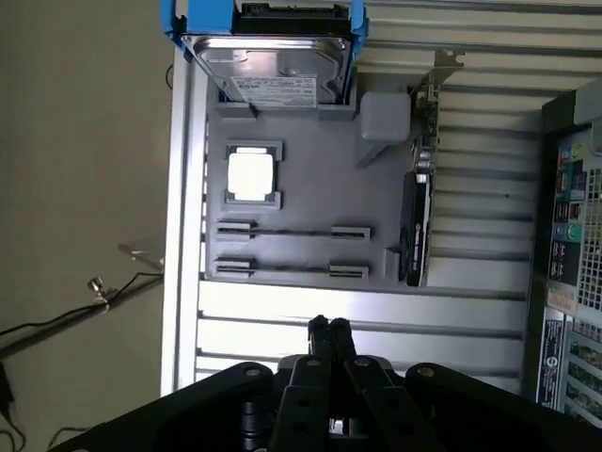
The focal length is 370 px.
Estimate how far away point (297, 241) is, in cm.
35.7
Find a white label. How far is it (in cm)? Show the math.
Location: (261, 91)
Edge pixels: (240, 91), (315, 92)
Size in the image = √((315 - 240)² + (92 - 91)²) = 75 px
Actual size ≈ 6.0 cm
Depth = focal length · actual size / size in the image = 370 · 6.0 / 75 = 29.6 cm
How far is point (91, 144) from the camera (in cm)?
125.1
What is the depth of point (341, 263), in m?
0.354
